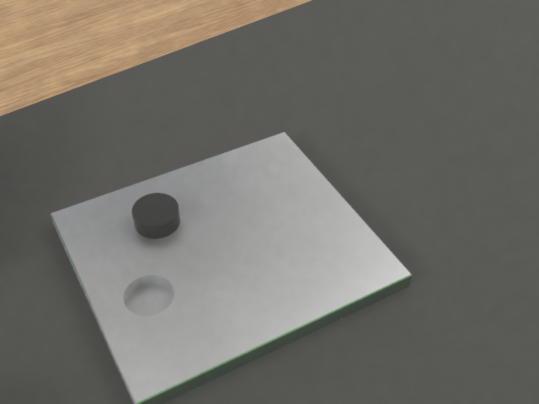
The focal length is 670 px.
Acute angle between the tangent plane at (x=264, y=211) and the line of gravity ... 90°
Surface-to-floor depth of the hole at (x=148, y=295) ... 0.7 centimetres
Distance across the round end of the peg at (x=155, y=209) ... 2.3 centimetres
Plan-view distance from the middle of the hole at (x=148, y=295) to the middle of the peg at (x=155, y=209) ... 4.5 centimetres
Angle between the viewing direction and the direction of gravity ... 45°
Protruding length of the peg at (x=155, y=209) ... 0.9 centimetres
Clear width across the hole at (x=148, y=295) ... 2.3 centimetres
